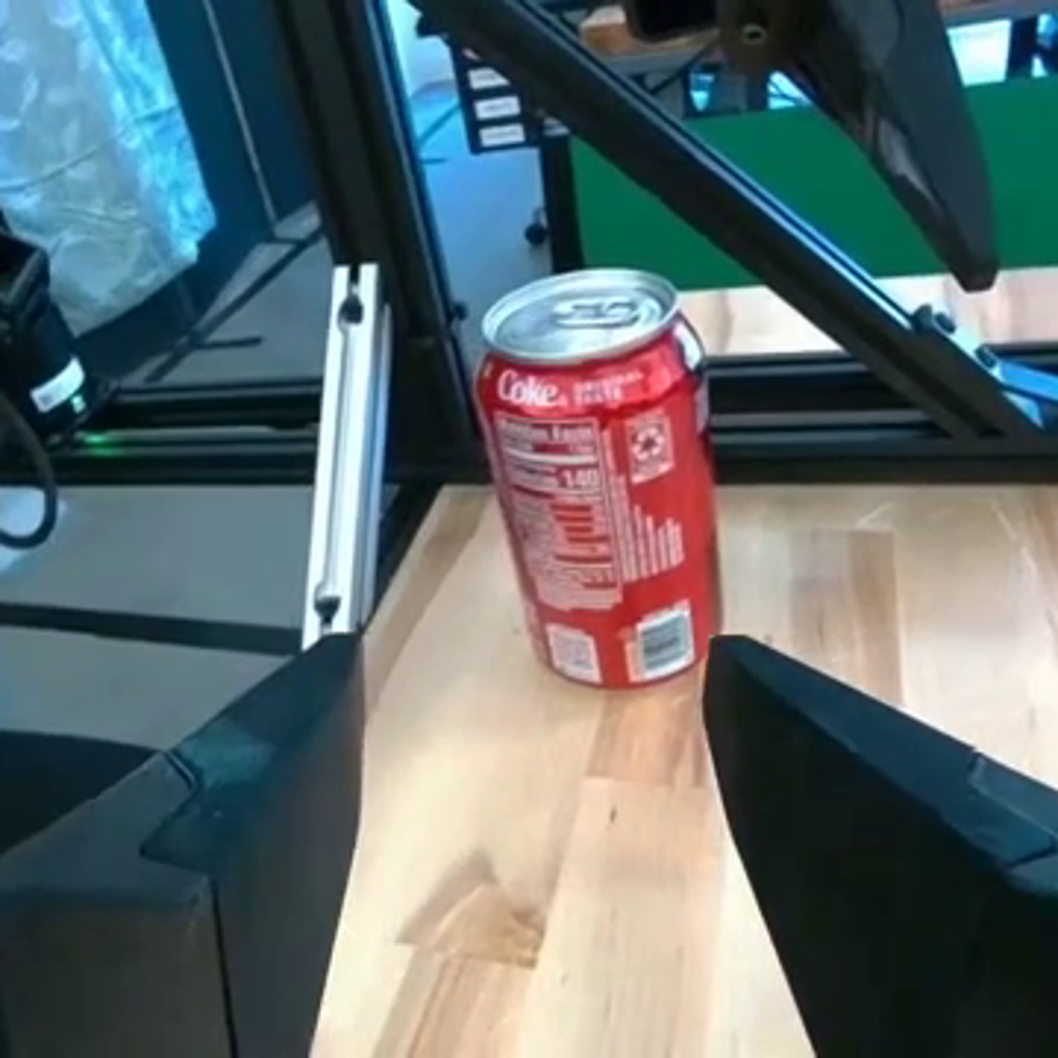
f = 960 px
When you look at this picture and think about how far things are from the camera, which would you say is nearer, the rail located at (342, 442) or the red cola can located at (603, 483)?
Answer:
Going with the red cola can.
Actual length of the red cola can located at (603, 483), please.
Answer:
12.7 cm, roughly.
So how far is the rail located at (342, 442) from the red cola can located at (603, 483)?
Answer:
It comes to 14.4 cm.
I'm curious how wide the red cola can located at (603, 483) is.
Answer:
My estimate is 6.1 cm.
